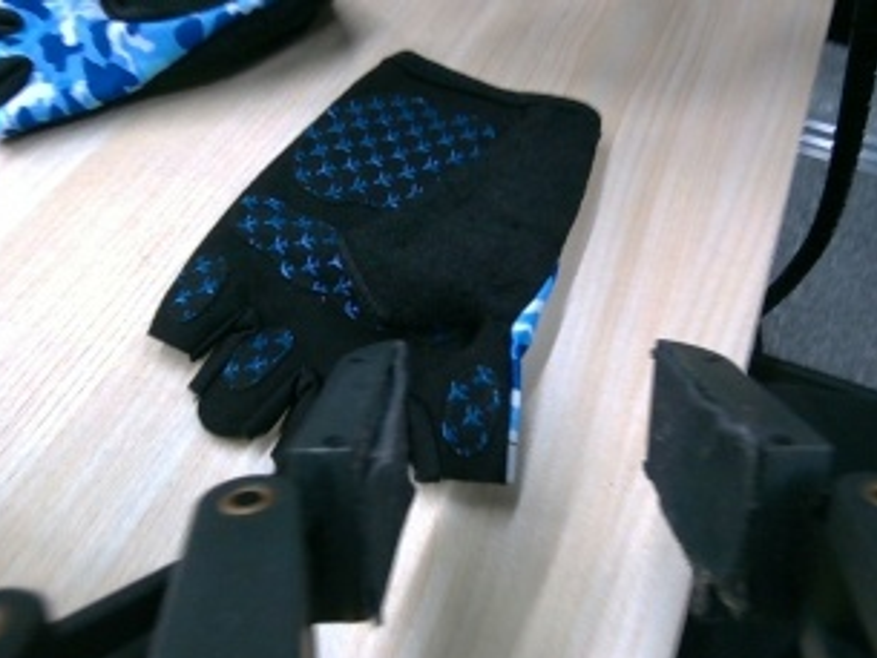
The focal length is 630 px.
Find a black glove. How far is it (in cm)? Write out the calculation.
Pixel: (389, 237)
Endpoints: (221, 219), (530, 301)
Span in the image = √((530 - 221)² + (301 - 219)²) = 320 px
Actual span ≈ 7.9 cm
Depth = focal length · actual span / span in the image = 630 · 7.9 / 320 = 15.6 cm
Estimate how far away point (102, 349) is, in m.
0.15
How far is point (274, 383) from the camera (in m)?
0.14
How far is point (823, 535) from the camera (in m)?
0.07
